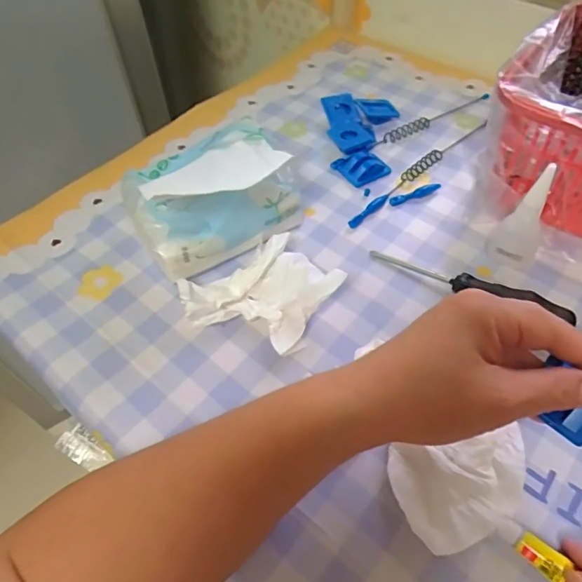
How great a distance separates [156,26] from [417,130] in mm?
677

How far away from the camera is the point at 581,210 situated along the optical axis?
384mm

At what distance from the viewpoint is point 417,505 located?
0.917 feet

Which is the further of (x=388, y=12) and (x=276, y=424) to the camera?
(x=388, y=12)

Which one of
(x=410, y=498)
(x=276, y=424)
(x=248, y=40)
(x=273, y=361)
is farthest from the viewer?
(x=248, y=40)

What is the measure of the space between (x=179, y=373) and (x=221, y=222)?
12.4 centimetres

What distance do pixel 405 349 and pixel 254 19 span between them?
72.4 cm

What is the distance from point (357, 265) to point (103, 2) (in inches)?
18.43

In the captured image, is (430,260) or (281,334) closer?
(281,334)

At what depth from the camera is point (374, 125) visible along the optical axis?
521 millimetres

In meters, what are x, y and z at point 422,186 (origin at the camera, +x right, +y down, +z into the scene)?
(0.127, -0.100, 0.451)

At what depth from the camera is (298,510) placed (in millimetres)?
285

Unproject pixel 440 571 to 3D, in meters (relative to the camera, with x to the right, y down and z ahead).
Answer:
(0.084, 0.159, 0.265)

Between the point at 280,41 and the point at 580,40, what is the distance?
0.456 meters

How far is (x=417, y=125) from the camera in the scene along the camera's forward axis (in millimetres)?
513

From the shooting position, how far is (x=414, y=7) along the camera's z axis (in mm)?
610

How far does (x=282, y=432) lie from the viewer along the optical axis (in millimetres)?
233

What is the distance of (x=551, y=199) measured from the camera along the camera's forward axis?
0.392 m

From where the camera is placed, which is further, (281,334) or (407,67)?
(407,67)

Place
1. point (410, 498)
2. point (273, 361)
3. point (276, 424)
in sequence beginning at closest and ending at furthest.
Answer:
1. point (276, 424)
2. point (410, 498)
3. point (273, 361)

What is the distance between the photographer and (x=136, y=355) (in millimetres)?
359

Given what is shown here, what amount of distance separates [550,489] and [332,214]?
0.275m

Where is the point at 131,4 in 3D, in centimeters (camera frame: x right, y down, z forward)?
(-20.1, -36.1, 59.0)
